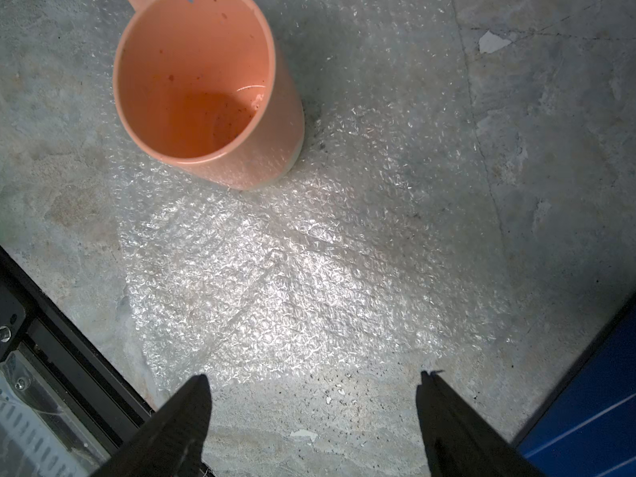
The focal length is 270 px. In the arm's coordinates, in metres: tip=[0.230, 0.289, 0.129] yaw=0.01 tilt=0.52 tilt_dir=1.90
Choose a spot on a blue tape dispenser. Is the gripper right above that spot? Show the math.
Blue tape dispenser: at (616, 394)
Where the gripper would land: (335, 308)
Offset right in the picture ≈ 0.163 m
Offset up in the picture ≈ -0.030 m
Picture right, in the arm's axes = (cos(yaw), sin(yaw)) = (cos(0.01), sin(0.01)) = (1.000, 0.010)
Picture up, in the arm's axes = (-sin(yaw), cos(yaw)) = (-0.010, 1.000)
Move = offset right * picture right + offset up * picture up = 0.163 * (1.000, 0.010) + (-0.030) * (-0.010, 1.000) = (0.163, -0.028) m
New position = tip + move = (0.230, 0.289) + (0.163, -0.028) = (0.393, 0.261) m
Distance to move = sqrt(0.163^2 + (-0.028)^2) = 0.165 m
Lined up (within 0.02 m)? 0.165 >= 0.02, so no
